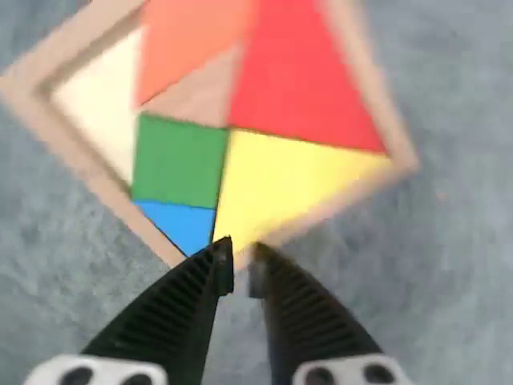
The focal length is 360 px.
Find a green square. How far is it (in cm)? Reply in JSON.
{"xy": [180, 156], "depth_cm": 14.7}
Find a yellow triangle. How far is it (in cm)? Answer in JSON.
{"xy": [288, 184], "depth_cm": 16.0}
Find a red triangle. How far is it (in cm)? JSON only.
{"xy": [304, 89], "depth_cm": 14.1}
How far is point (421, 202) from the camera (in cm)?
18.3
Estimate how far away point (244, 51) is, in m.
0.132
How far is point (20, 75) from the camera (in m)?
0.128
